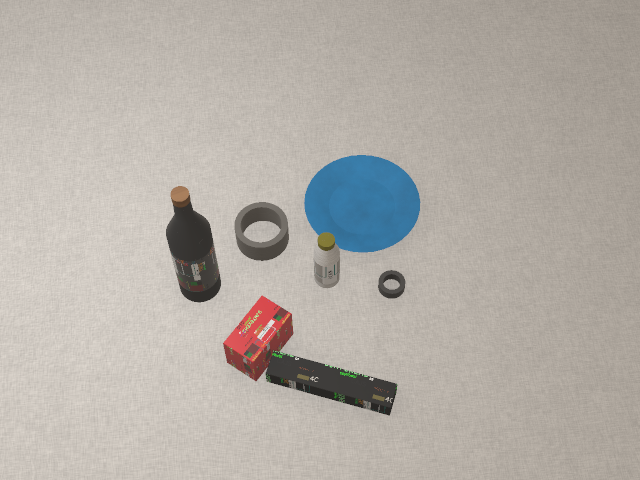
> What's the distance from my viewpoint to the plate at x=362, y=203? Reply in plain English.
2.06 m from the camera.
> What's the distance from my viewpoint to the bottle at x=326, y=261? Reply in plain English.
1.89 m from the camera.
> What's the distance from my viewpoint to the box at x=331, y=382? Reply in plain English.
1.84 m from the camera.
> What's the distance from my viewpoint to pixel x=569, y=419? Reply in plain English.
1.84 m from the camera.
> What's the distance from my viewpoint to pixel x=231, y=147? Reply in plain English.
2.14 m from the camera.
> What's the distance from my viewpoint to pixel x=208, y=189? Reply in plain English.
2.09 m from the camera.
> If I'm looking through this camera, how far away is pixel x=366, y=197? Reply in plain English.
It's 2.07 m away.
